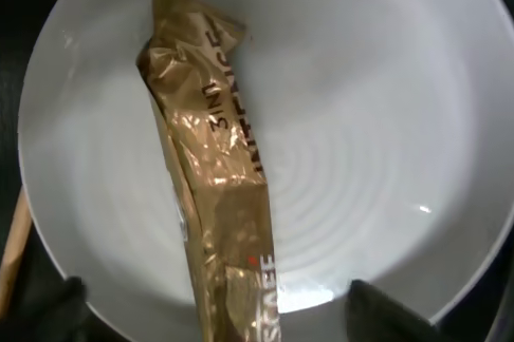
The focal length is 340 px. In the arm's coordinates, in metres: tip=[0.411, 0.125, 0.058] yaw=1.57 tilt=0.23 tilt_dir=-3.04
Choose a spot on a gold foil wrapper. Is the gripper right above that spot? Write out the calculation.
Gold foil wrapper: at (217, 213)
Spot straight below the gripper: (216, 244)
Gap right in the image ~ 0.000 m
Gap up in the image ~ 0.012 m
Image right, in the arm's axes = (cos(yaw), sin(yaw)) = (cos(1.57), sin(1.57)) = (0.001, 1.000)
Image up, in the arm's axes = (-sin(yaw), cos(yaw)) = (-1.000, 0.001)
Move = gap right * image right + gap up * image up = 0.000 * (0.001, 1.000) + 0.012 * (-1.000, 0.001) = (-0.012, 0.000) m
New position = tip + move = (0.411, 0.125) + (-0.012, 0.000) = (0.399, 0.125) m
Distance to move = sqrt((-0.012)**2 + 0.000**2) = 0.012 m
Lined up (within 0.02 m)? 0.012 < 0.02, so yes
